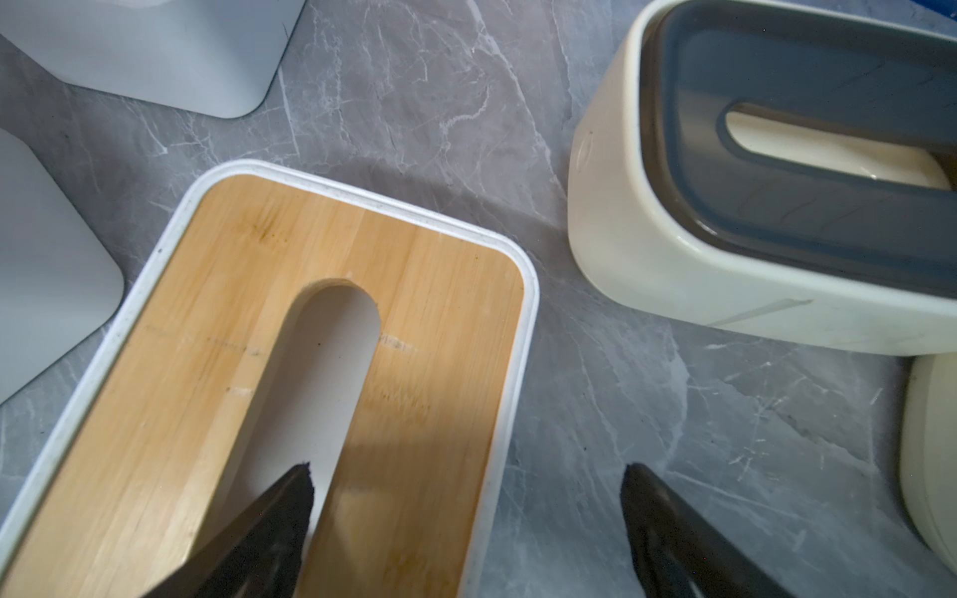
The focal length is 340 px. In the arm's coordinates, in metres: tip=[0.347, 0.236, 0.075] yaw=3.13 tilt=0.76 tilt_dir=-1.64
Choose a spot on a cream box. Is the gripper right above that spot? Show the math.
Cream box: pixel (725, 232)
Where the gripper would land: (469, 478)
Gap right in the picture ≈ 0.084 m
Gap up in the picture ≈ 0.072 m
Picture right, in the arm's axes = (cos(yaw), sin(yaw)) = (cos(3.13), sin(3.13)) = (-1.000, 0.012)
Picture up, in the arm's axes = (-sin(yaw), cos(yaw)) = (-0.012, -1.000)
Move = gap right · picture right + gap up · picture up = 0.084 · (-1.000, 0.012) + 0.072 · (-0.012, -1.000) = (-0.085, -0.071) m
Target = tip + move = (0.347, 0.236) + (-0.085, -0.071) = (0.262, 0.165) m
Distance to move = √((-0.085)² + (-0.071)²) = 0.111 m
Lined up (within 0.02 m)? 0.111 ≥ 0.02, so no
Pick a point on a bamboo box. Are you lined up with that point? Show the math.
Bamboo box: pixel (248, 290)
Where the gripper would land: (469, 478)
Gap right in the picture ≈ -0.074 m
Gap up in the picture ≈ 0.052 m
Picture right, in the arm's axes = (cos(yaw), sin(yaw)) = (cos(3.13), sin(3.13)) = (-1.000, 0.012)
Picture up, in the arm's axes = (-sin(yaw), cos(yaw)) = (-0.012, -1.000)
Move = gap right · picture right + gap up · picture up = -0.074 · (-1.000, 0.012) + 0.052 · (-0.012, -1.000) = (0.073, -0.053) m
Target = tip + move = (0.347, 0.236) + (0.073, -0.053) = (0.420, 0.183) m
Distance to move = √(0.073² + (-0.053)²) = 0.090 m
Lined up (within 0.02 m)? 0.090 ≥ 0.02, so no
